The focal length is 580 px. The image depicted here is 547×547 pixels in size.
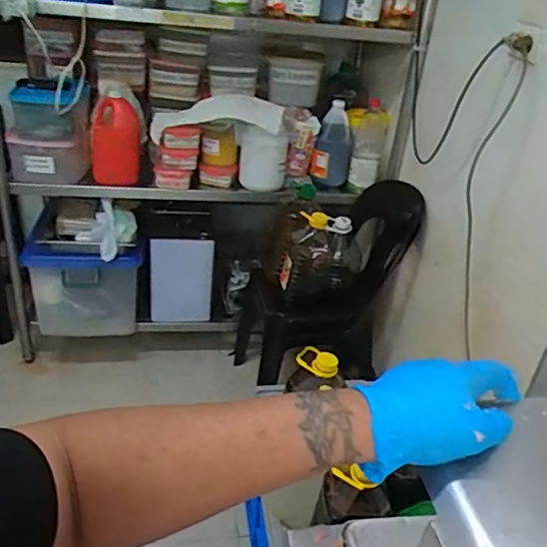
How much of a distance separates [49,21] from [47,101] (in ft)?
0.641

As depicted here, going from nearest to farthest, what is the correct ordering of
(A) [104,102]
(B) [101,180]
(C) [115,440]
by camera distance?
(C) [115,440] → (A) [104,102] → (B) [101,180]

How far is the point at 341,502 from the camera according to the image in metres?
1.040

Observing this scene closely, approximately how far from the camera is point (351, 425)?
1.318ft

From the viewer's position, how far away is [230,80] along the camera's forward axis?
182.9cm

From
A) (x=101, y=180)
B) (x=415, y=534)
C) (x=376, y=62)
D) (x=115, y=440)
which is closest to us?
(x=115, y=440)

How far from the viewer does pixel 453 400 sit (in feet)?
1.340

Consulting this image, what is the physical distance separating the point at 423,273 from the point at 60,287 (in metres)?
1.162

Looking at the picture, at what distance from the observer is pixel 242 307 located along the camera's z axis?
6.800 feet

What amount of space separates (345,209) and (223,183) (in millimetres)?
449

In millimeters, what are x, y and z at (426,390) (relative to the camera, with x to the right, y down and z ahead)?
(111, 85, 419)

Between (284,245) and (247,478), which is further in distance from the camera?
(284,245)

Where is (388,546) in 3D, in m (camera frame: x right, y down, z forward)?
(0.147, 0.347, 0.732)

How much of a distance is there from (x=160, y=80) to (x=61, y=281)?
71.6 centimetres

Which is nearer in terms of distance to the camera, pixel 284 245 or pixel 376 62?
pixel 284 245

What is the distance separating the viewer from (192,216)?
1945mm

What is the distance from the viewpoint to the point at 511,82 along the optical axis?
135.9 centimetres

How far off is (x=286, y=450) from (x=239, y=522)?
4.394 feet

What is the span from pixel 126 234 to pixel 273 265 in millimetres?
474

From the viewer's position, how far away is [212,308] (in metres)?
2.035

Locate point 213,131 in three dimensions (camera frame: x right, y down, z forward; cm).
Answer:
(-17.2, -40.5, 163.9)

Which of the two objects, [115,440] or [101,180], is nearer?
[115,440]

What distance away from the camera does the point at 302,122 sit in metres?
1.808
